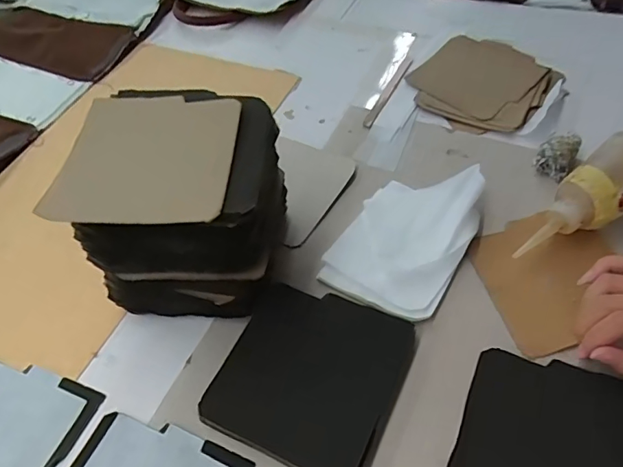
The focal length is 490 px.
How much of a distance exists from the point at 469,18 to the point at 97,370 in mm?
688

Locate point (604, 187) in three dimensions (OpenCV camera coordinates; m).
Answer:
(0.263, -0.042, 0.422)

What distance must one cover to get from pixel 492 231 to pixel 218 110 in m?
0.28

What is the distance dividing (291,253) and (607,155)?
1.026 ft

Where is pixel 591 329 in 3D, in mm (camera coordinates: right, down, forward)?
(213, 73, 358)

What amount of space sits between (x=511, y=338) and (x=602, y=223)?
0.472 feet

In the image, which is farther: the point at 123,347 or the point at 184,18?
the point at 184,18

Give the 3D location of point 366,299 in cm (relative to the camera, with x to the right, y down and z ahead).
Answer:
(4.9, 5.9, 43.2)

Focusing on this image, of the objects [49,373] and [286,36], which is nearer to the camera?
[49,373]

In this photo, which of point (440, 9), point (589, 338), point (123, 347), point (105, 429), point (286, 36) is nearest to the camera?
point (589, 338)

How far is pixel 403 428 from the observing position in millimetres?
376

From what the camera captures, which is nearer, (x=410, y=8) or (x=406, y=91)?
(x=406, y=91)

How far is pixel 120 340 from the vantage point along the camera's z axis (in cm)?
43.6

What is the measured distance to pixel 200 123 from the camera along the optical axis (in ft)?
1.29

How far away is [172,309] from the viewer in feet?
1.42

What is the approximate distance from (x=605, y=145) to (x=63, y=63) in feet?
2.19

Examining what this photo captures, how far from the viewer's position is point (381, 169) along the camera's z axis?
537 mm

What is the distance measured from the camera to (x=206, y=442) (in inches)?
14.90

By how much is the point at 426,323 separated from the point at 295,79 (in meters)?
0.37

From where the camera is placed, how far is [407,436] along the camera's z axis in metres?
0.37

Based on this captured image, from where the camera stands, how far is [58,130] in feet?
2.00

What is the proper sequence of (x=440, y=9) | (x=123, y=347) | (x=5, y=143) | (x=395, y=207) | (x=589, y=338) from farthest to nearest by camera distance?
(x=440, y=9), (x=5, y=143), (x=395, y=207), (x=123, y=347), (x=589, y=338)

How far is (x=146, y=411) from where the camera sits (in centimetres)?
39.8
